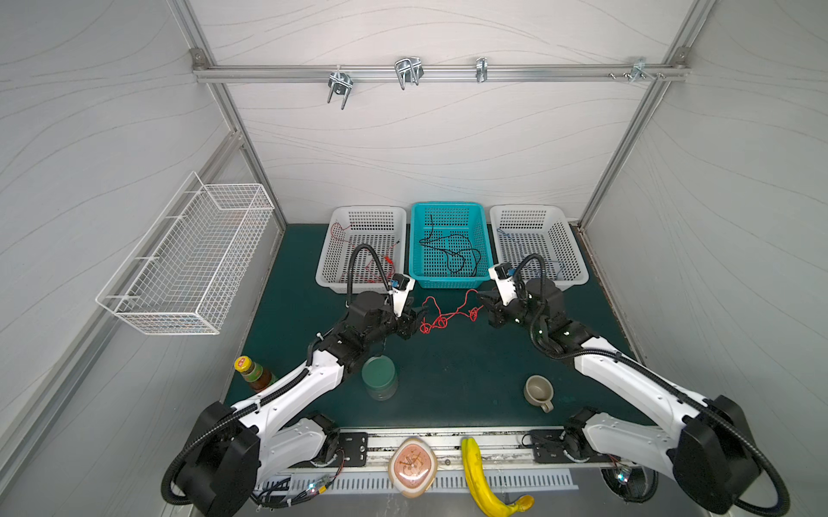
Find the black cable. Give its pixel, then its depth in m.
(477, 256), 1.107 m
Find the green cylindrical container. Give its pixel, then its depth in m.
(378, 368), 0.769 m
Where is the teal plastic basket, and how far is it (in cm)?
(449, 246), 117.5 cm
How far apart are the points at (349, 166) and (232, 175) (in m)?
0.356
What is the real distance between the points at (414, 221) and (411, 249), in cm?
13.5
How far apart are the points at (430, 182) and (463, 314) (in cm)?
54.6
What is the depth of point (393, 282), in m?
0.684
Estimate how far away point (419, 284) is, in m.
1.039
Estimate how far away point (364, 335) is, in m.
0.621
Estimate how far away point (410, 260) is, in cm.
100.0
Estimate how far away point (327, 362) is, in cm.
56.2
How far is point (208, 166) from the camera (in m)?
0.820
